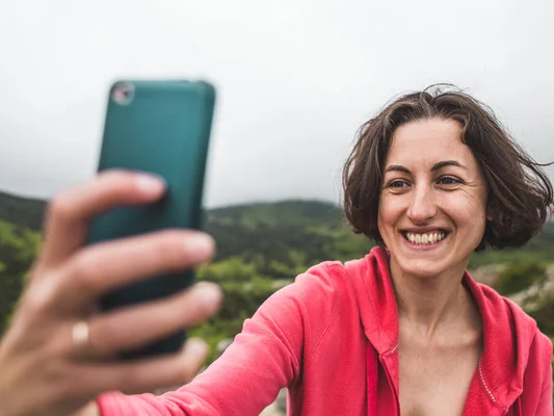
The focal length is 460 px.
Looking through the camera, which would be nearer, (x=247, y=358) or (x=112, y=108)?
(x=112, y=108)

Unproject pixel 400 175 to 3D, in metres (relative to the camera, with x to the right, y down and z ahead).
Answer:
(0.76, -0.20, 2.82)

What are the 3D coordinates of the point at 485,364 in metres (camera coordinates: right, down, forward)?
(1.25, 0.94, 2.74)

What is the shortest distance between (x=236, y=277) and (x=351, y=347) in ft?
79.3

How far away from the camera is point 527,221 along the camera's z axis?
334 cm

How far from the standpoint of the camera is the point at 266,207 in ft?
239

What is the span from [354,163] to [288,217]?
6448 cm

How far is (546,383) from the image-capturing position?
281 cm

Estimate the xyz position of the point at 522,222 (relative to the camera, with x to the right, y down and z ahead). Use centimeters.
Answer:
(178, 10, 330)

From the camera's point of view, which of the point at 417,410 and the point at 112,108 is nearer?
the point at 112,108

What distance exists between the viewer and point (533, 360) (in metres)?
2.80

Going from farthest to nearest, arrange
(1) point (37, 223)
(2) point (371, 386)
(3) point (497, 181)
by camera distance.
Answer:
(1) point (37, 223)
(3) point (497, 181)
(2) point (371, 386)

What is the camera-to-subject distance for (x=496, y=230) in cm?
340

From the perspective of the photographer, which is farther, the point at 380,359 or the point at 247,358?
the point at 380,359

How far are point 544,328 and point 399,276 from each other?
361 inches

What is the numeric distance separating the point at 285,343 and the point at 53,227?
1.73 meters

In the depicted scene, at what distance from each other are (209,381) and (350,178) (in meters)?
1.89

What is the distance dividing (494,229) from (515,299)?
10.8 m

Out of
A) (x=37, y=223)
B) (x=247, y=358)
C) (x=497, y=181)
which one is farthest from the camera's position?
(x=37, y=223)

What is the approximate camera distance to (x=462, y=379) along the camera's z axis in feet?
9.12

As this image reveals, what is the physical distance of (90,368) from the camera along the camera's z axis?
0.75 m

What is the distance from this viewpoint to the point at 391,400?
2.45m

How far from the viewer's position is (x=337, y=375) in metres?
2.48
